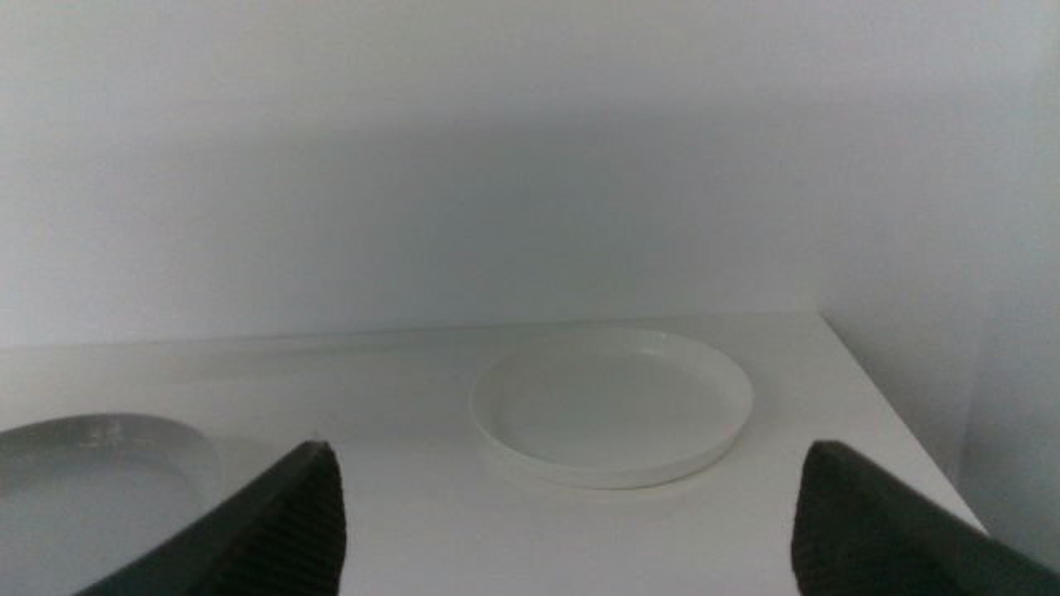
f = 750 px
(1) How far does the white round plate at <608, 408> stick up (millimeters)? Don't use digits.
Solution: eighteen millimetres
